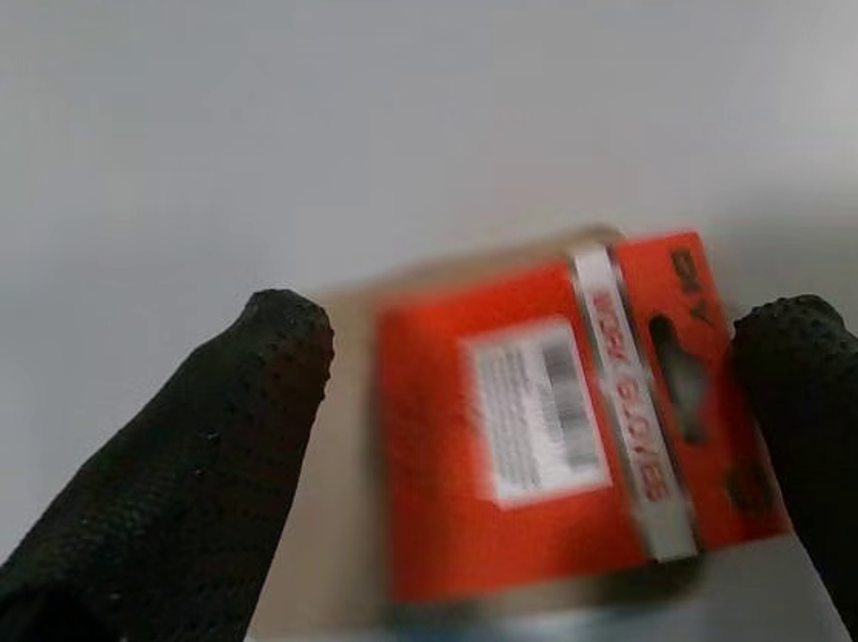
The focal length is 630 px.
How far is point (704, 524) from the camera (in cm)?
9.4
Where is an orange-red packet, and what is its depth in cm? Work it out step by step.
Pixel: (570, 433)
Opposite edges: (385, 447), (733, 384)
Size in the image = sqrt((733 - 385)^2 + (447 - 384)^2) = 354 px
True size ≈ 6.3 cm
Depth = focal length * true size / size in the image = 630 * 6.3 / 354 = 11.2 cm
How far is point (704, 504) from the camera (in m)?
0.10
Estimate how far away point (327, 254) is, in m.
0.15
